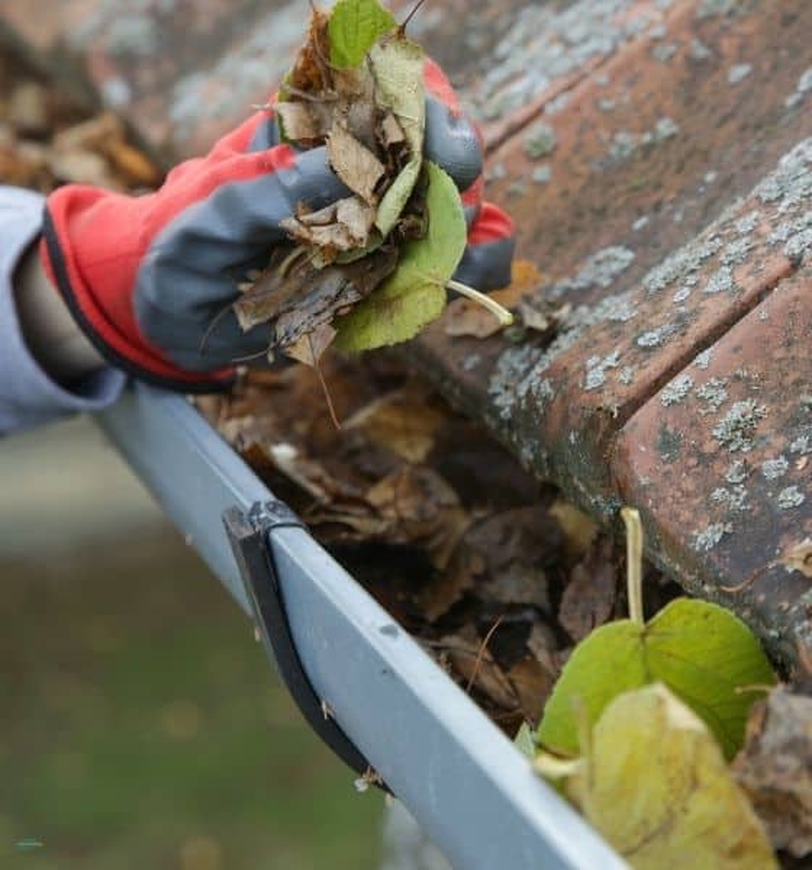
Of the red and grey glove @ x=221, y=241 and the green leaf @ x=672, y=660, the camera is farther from the red and grey glove.
